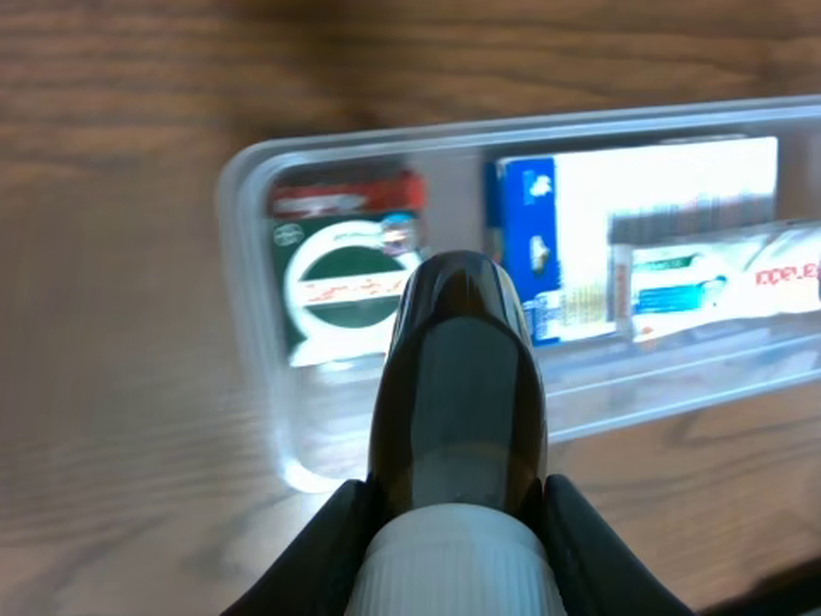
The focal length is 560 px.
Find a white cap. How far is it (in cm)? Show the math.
Pixel: (455, 556)
Edges: (365, 560), (546, 560)
Size in pixels = 546 - 365 = 181 px
Actual size ≈ 2.3 cm
Depth = focal length × actual size / size in pixels = 560 × 2.3 / 181 = 7.1 cm
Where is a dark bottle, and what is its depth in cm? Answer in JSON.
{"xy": [459, 435], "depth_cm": 8.5}
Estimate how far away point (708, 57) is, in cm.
32.7
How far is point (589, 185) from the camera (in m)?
0.292
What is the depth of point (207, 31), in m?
0.258
